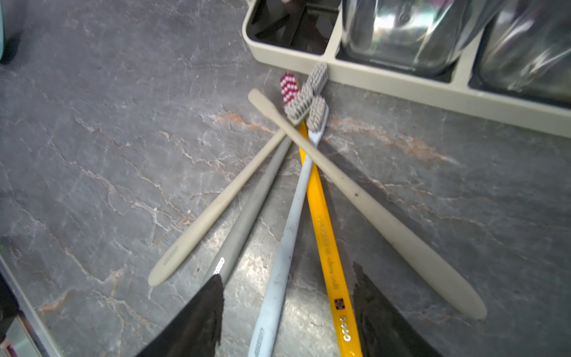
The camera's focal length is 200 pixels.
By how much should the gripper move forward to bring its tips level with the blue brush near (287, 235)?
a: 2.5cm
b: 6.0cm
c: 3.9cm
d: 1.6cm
c

